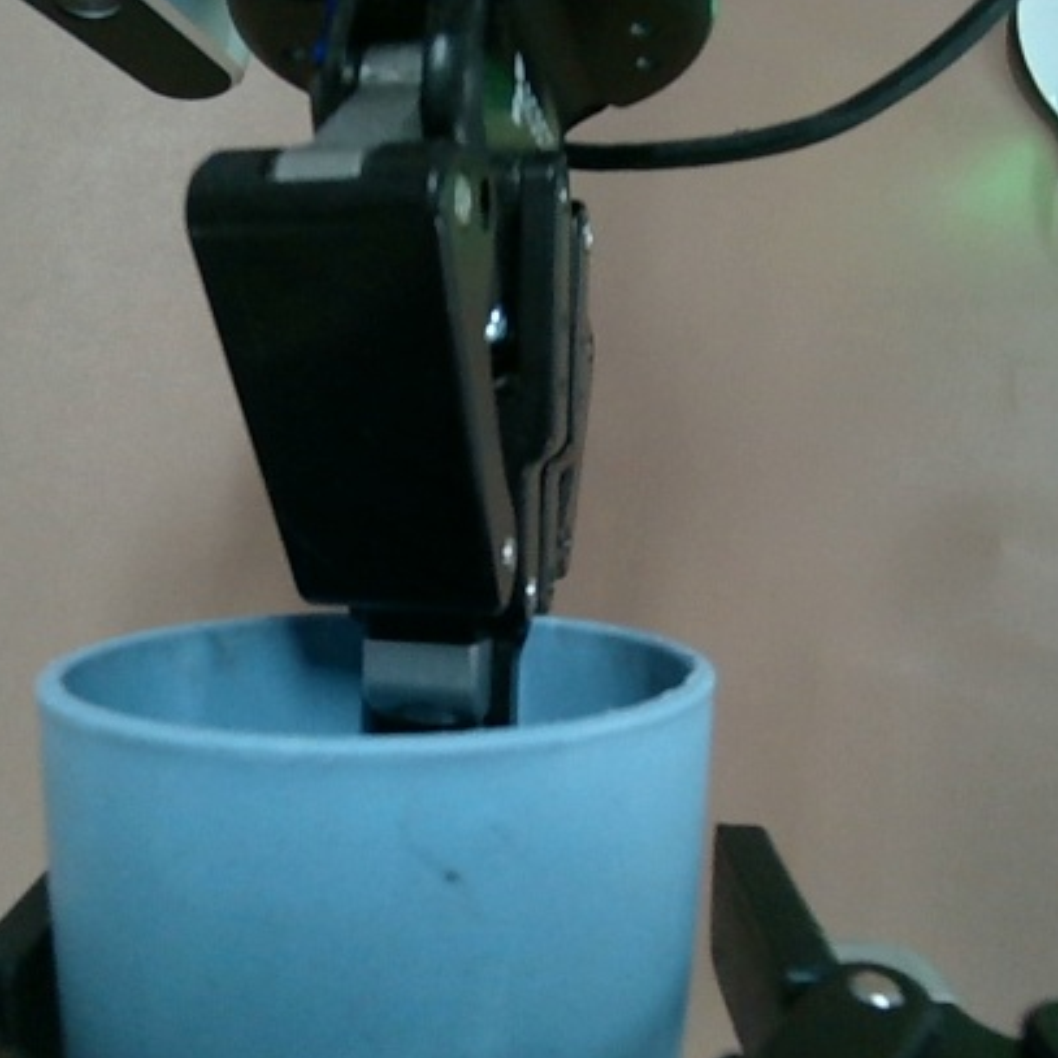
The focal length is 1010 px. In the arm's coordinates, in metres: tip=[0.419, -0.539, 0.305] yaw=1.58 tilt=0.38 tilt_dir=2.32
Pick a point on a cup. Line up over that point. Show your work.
Cup: pixel (323, 918)
Where the gripper would land: (428, 888)
Error right in the image: about -0.025 m
Error up in the image: about 0.010 m (measured in the arm's xy plane; from this camera angle, the point appears below the landing spot)
Image right, in the arm's axes = (cos(yaw), sin(yaw)) = (cos(1.58), sin(1.58)) = (-0.009, 1.000)
Image up, in the arm's axes = (-sin(yaw), cos(yaw)) = (-1.000, -0.009)
Move = error right * image right + error up * image up = -0.025 * (-0.009, 1.000) + 0.010 * (-1.000, -0.009) = (-0.010, -0.025) m
Goal = tip + move = (0.419, -0.539) + (-0.010, -0.025) = (0.409, -0.564) m
Length of the move = sqrt((-0.010)^2 + (-0.025)^2) = 0.027 m
Lined up already (within 0.02 m)? 0.027 >= 0.02, so no
